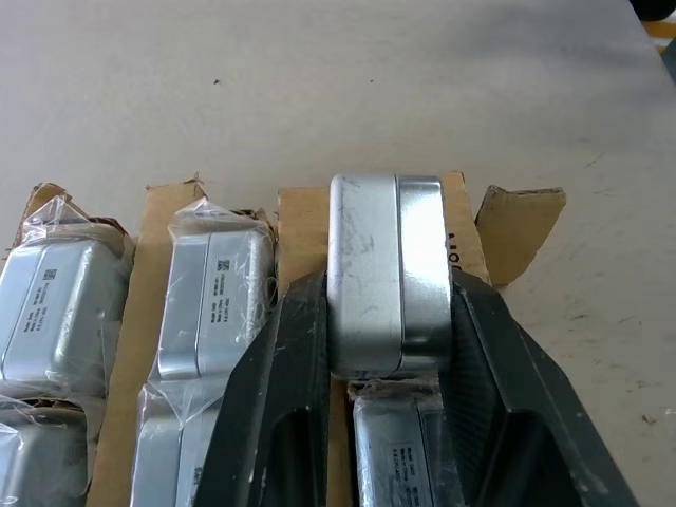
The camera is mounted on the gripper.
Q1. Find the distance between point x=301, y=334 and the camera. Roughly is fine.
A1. 7 centimeters from the camera.

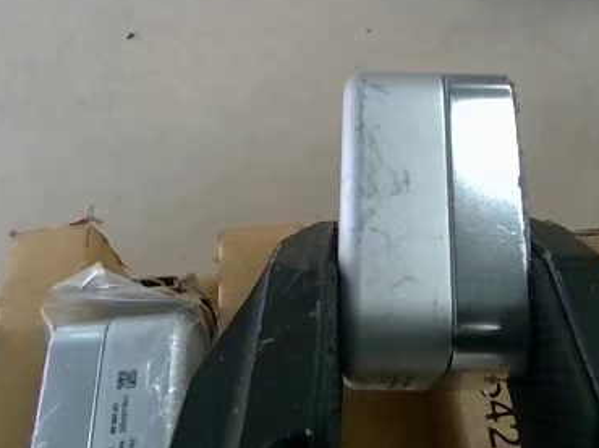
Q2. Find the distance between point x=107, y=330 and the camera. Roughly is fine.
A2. 11 centimeters from the camera.

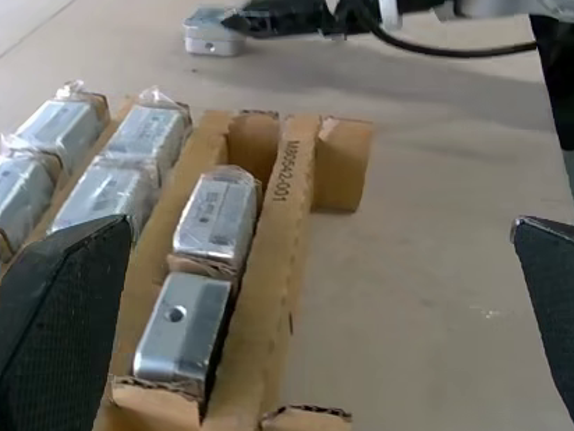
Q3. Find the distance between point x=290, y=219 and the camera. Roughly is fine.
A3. 21 centimeters from the camera.

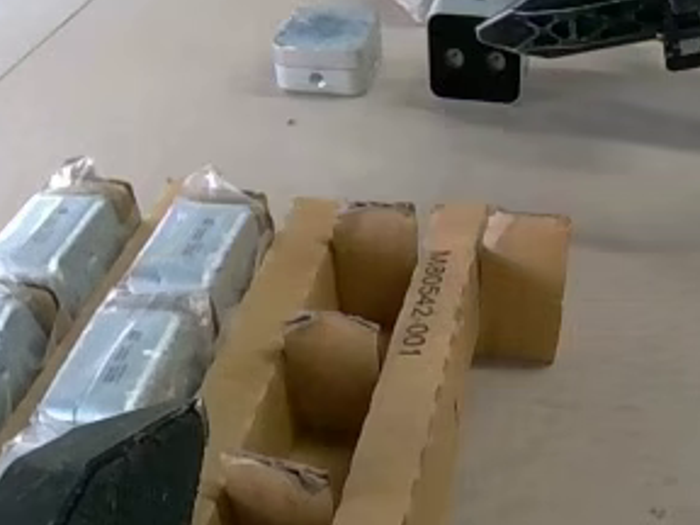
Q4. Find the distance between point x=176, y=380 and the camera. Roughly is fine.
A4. 23 centimeters from the camera.

